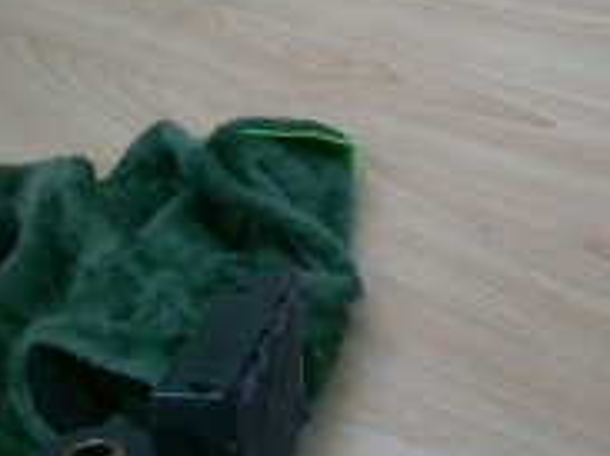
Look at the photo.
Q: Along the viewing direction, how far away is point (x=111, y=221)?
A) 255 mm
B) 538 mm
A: A)
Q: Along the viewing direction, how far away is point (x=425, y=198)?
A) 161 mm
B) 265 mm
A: B)
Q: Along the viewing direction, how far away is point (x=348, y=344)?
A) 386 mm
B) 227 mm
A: B)
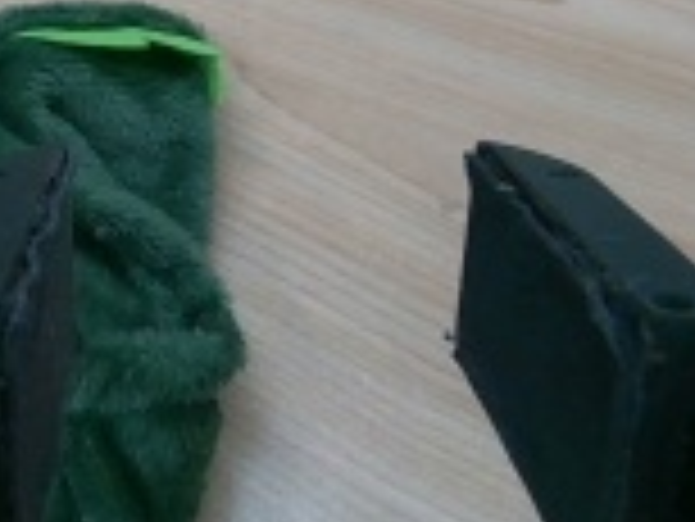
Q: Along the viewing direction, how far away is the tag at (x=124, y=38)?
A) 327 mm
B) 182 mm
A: B)
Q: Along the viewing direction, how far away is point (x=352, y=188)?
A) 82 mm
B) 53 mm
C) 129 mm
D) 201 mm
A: D)
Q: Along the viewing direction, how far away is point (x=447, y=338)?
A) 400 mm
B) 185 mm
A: B)
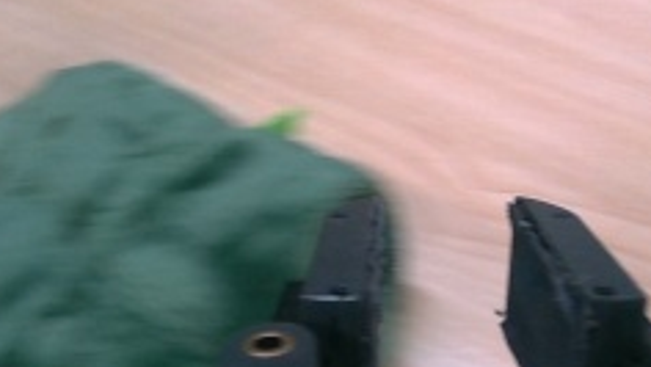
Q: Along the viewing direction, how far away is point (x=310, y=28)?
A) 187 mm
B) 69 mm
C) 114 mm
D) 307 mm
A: D)
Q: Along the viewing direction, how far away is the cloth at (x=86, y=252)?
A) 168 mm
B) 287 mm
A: A)
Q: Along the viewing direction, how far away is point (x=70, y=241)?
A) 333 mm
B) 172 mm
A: B)
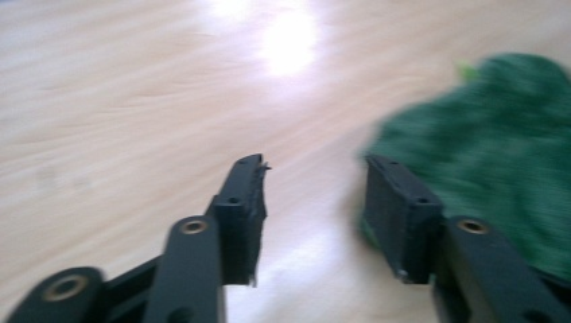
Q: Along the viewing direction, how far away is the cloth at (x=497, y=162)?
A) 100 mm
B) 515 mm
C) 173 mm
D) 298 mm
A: C)
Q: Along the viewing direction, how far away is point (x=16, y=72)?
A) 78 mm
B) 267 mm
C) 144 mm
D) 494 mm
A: B)
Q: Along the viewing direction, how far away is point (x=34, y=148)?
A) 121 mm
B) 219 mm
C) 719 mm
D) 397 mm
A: B)
